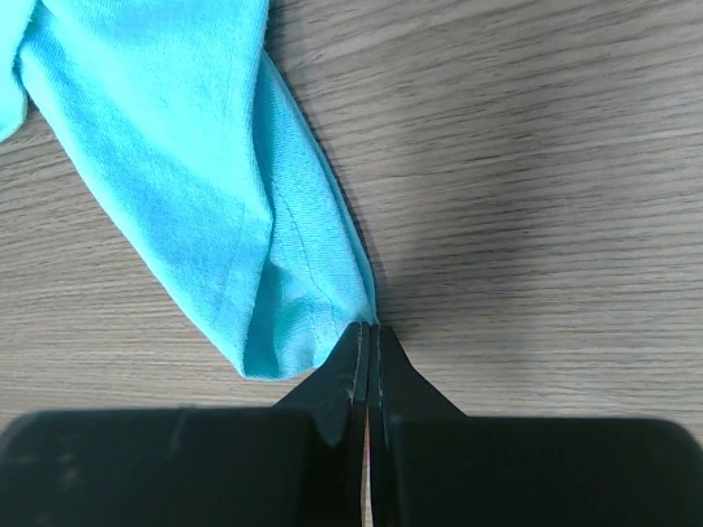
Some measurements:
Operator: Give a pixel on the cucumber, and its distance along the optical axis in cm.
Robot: not visible
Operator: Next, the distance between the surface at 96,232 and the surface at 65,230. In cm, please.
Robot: 1.5 cm
